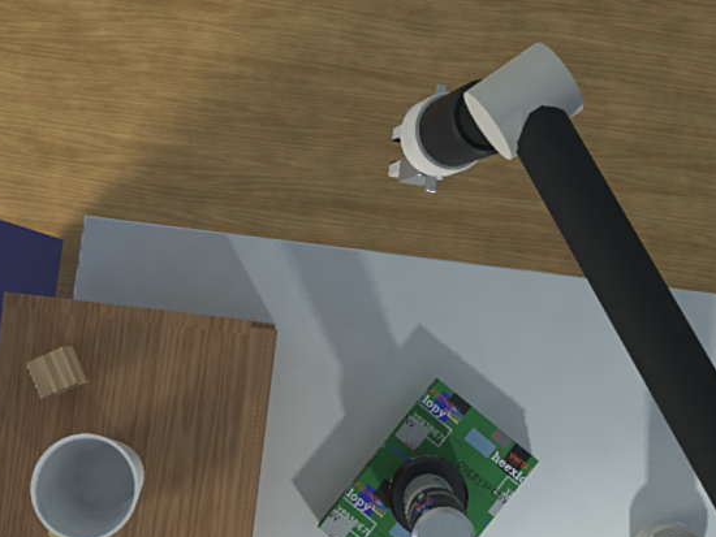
Has the can at (440, 529) got more than 1 ft of space between it and the camera? Reply YES or NO. YES
How much distance separates the camera from the block at (56, 372)? (in feet) Leave out the unit. 3.2
Order the cup at (86, 486) and the book at (415, 436) by distance to the camera: which is closest? cup
Report the depth value at the surface at (494, 165). (in feet) Leave out the unit. 6.6
Could you estimate how much farther the surface at (219, 170) is from the camera than the surface at (462, 446)? (in feet) Leave out the unit. 2.7
